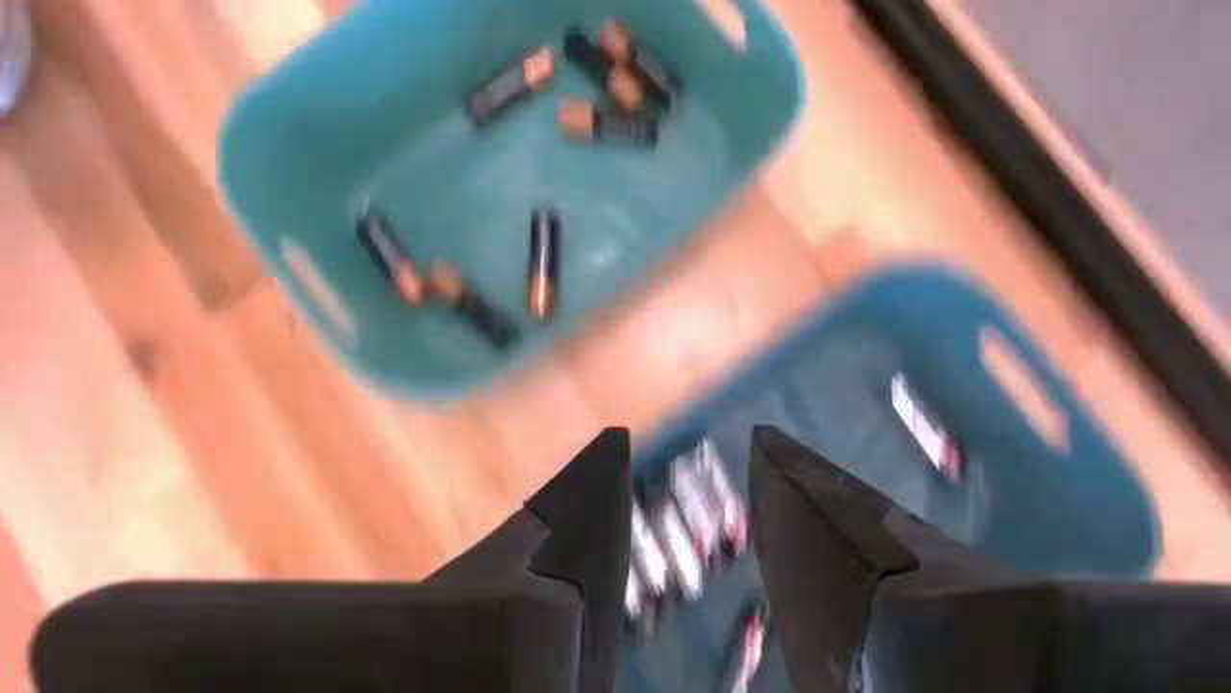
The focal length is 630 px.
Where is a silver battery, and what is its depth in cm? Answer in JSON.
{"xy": [668, 520], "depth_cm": 27.7}
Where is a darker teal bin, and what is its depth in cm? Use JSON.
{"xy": [1049, 509], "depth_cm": 24.7}
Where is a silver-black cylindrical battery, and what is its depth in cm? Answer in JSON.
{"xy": [647, 557], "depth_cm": 27.5}
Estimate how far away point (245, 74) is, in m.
0.319
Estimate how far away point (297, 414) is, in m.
0.299
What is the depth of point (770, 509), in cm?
8.9
